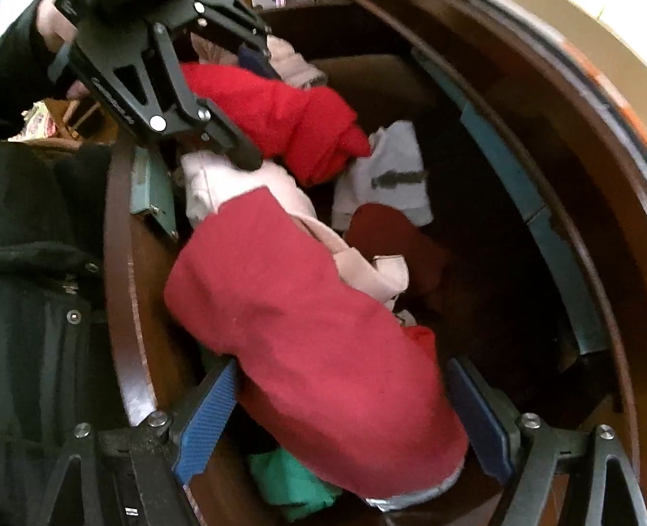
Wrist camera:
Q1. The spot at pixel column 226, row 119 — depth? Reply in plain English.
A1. The spot at pixel column 226, row 119 has a depth from the camera of 9.4 cm.

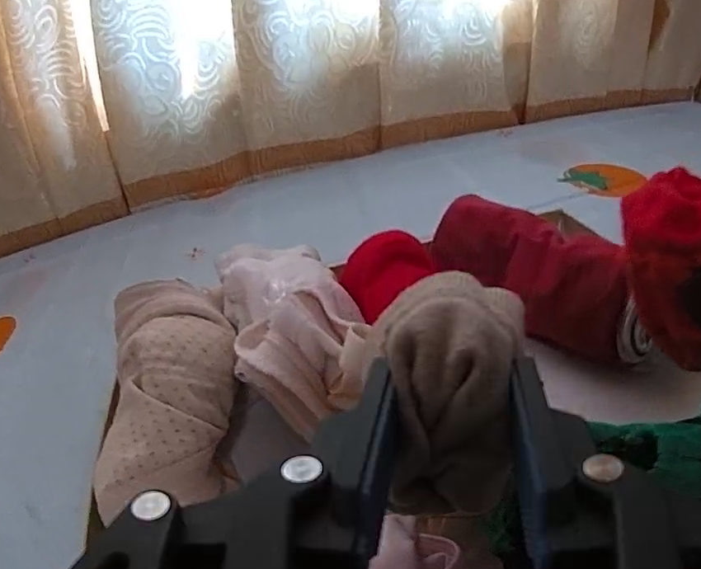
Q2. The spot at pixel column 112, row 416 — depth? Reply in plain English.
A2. The spot at pixel column 112, row 416 has a depth from the camera of 24.0 cm.

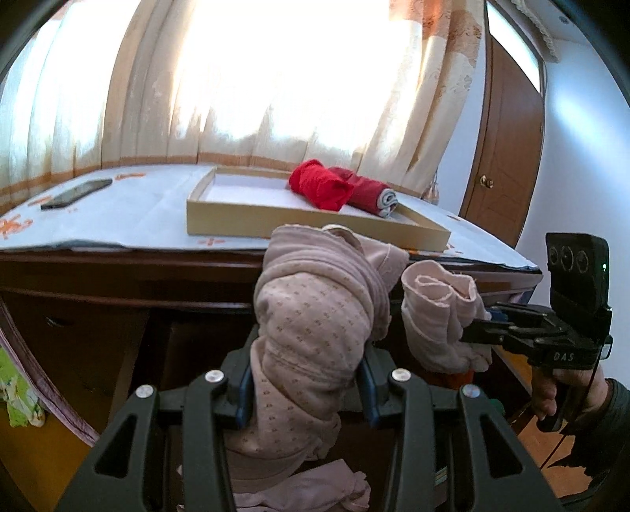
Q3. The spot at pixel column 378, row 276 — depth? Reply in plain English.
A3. The spot at pixel column 378, row 276 has a depth from the camera of 10.9 cm.

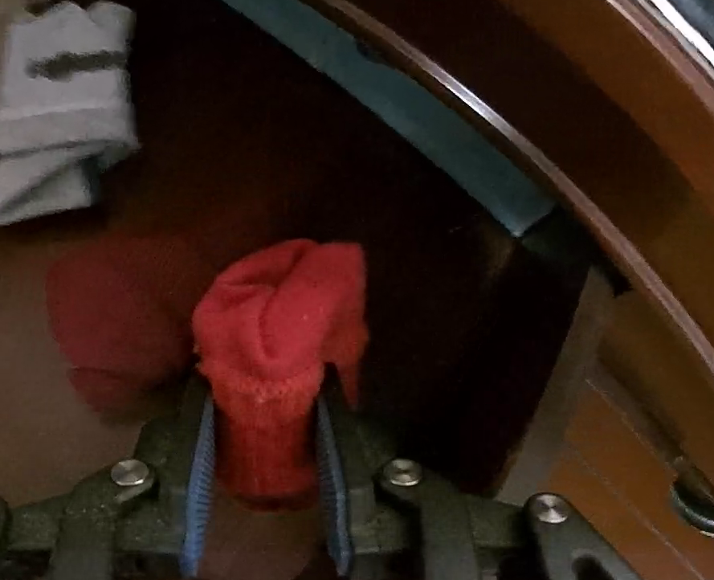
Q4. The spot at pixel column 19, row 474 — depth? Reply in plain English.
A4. The spot at pixel column 19, row 474 has a depth from the camera of 12.6 cm.

